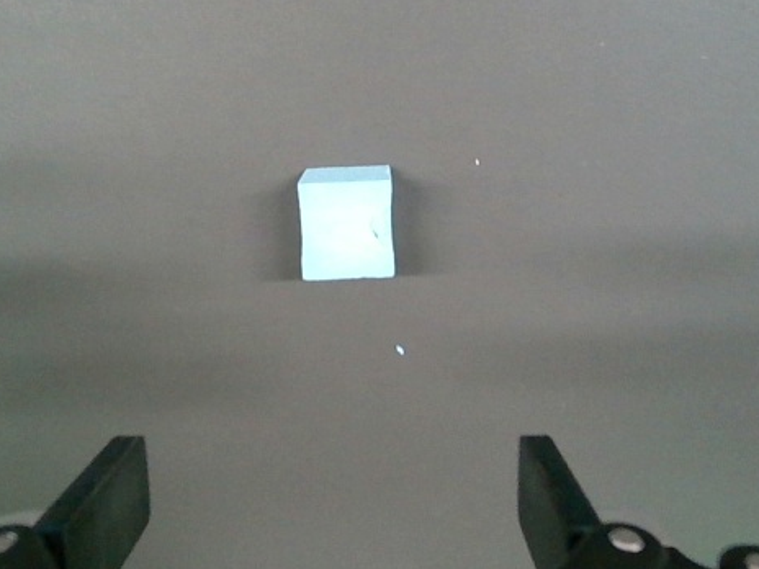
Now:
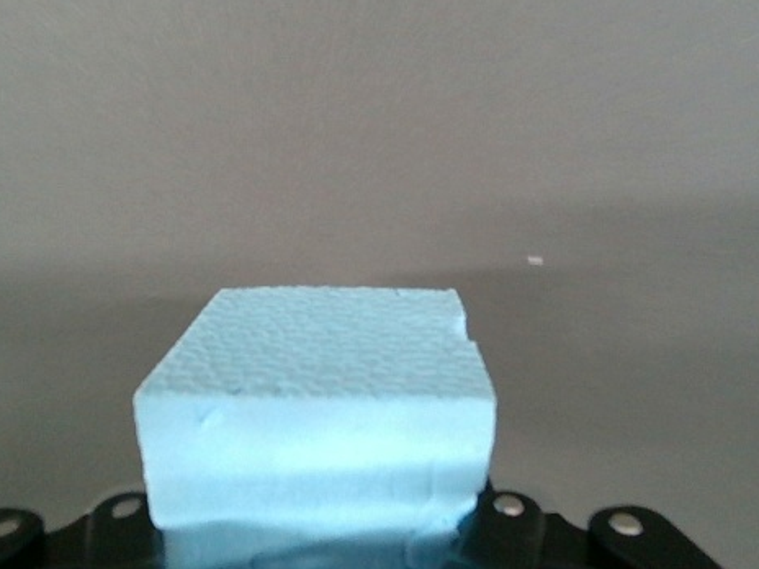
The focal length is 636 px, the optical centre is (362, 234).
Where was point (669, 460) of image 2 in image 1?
[550, 290]
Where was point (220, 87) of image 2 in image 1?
[304, 51]
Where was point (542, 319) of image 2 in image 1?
[479, 198]
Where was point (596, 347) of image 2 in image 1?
[509, 217]
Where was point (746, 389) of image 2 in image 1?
[596, 249]
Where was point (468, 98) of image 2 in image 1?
[443, 67]
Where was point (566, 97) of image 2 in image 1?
[498, 69]
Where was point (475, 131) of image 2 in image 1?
[446, 86]
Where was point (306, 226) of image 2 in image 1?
[347, 135]
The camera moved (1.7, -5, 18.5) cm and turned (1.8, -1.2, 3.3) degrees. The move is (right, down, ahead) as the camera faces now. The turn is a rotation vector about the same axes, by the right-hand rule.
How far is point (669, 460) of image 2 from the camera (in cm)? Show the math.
Same point in image 1: (550, 290)
Lens distortion: small
Corrected for the turn = (550, 290) rotated by (-1.8, 1.2, -3.3) degrees = (569, 299)
Disparity in y = 299 - 460 = -161 px
Pixels from centre = 299 - 234 = 65 px
Depth = (focal length × move down - pixels from centre × move ahead) / disparity = (636 × (-5) - 65 × 18.5) / (-161) = (-3180 - 1202.5) / (-161) = -4382.5 / (-161) = 27.2 cm
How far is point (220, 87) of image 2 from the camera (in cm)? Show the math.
Same point in image 1: (304, 51)
Lens distortion: small
Corrected for the turn = (304, 51) rotated by (-1.8, 1.2, -3.3) degrees = (308, 76)
Disparity in x = 308 - 220 = 88 px
Pixels from centre = 308 - 362 = -54 px
Depth = (focal length × move right - pixels from centre × move ahead) / disparity = (636 × 1.7 - (-54) × 18.5) / 88 = (1081.2 - (-999)) / 88 = 2080.2 / 88 = 23.6 cm
